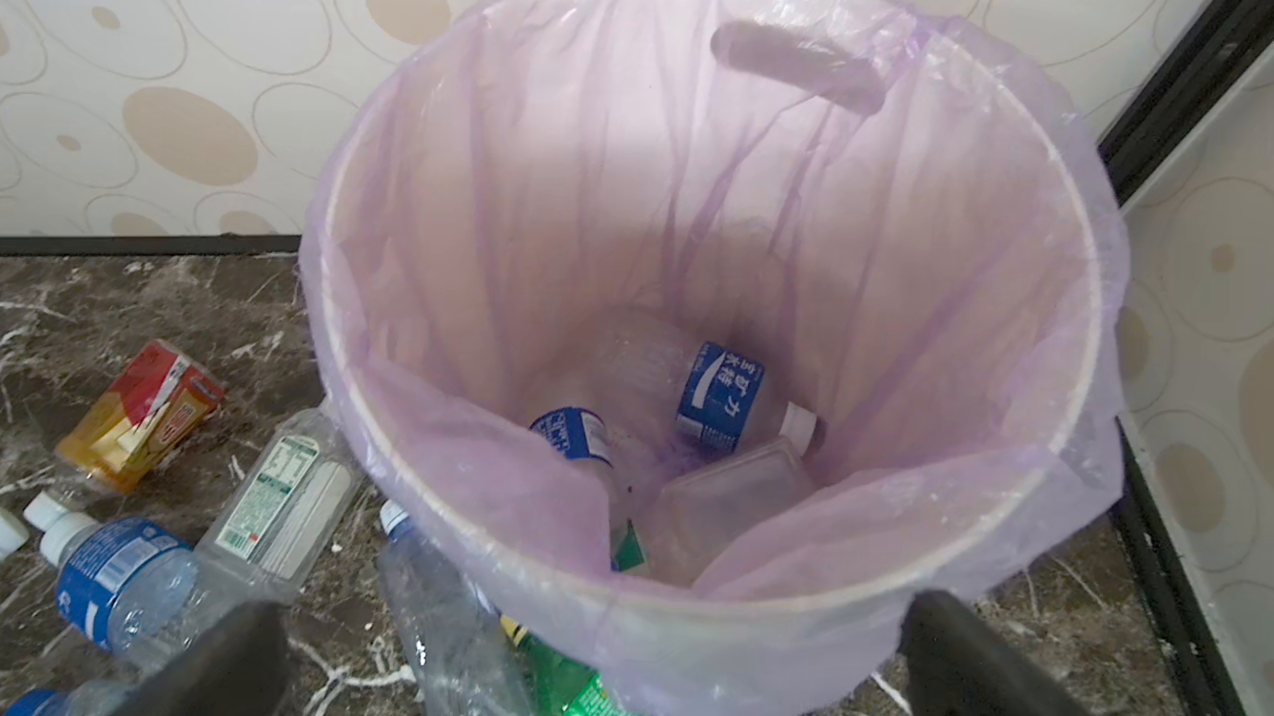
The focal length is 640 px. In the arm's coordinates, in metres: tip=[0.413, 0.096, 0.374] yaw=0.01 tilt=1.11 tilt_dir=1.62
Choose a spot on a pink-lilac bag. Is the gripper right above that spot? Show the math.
Pink-lilac bag: at (670, 174)
Spot straight below the gripper: (614, 699)
Error right in the picture ≈ 0.038 m
Error up in the picture ≈ 0.262 m
Picture right, in the arm's axes = (cos(yaw), sin(yaw)) = (cos(0.01), sin(0.01)) = (1.000, 0.010)
Picture up, in the arm's axes = (-sin(yaw), cos(yaw)) = (-0.010, 1.000)
Move = error right · picture right + error up · picture up = 0.038 · (1.000, 0.010) + 0.262 · (-0.010, 1.000) = (0.035, 0.262) m
Target = tip + move = (0.413, 0.096) + (0.035, 0.262) = (0.448, 0.358) m
Distance to move = √(0.035² + 0.262²) = 0.264 m
Lined up (within 0.02 m)? 0.264 ≥ 0.02, so no
